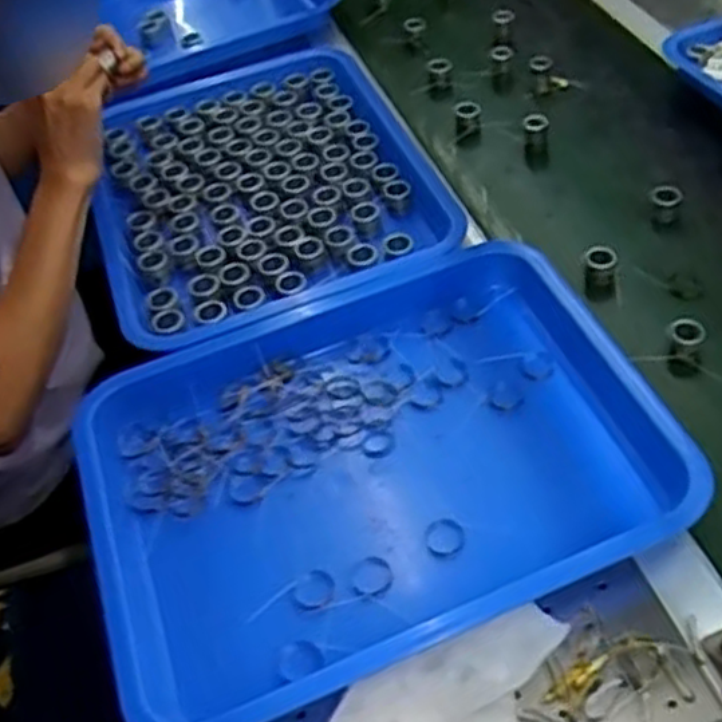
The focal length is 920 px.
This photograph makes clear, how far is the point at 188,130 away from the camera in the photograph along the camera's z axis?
904 mm

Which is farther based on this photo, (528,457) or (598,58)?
(598,58)

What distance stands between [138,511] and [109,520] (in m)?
0.020

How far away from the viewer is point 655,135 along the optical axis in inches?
34.32

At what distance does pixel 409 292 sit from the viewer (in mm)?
720

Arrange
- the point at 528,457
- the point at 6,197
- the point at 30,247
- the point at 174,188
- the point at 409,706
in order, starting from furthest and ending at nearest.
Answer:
1. the point at 6,197
2. the point at 174,188
3. the point at 30,247
4. the point at 528,457
5. the point at 409,706

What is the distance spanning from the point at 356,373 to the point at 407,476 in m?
0.099

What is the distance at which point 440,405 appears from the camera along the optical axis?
2.207 ft

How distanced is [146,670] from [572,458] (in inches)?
11.70

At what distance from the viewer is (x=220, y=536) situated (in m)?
0.633

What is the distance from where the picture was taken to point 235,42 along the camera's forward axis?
1005mm

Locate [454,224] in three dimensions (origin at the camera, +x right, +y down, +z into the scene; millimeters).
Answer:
(77, -111, 741)

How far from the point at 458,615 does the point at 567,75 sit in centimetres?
61.7

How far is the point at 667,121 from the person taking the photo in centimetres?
89.0

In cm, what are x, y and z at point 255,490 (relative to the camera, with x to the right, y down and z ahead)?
(-7.2, 8.9, 65.0)

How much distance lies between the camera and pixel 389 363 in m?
0.704

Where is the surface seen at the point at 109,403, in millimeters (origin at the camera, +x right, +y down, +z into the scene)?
(-182, 30, 690)

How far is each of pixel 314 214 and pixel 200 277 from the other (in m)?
0.112

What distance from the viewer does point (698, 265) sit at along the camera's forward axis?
0.750 meters

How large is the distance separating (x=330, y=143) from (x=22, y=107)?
282mm

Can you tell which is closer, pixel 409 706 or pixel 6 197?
pixel 409 706

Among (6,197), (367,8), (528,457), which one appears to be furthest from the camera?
(367,8)

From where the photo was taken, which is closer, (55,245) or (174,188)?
(55,245)
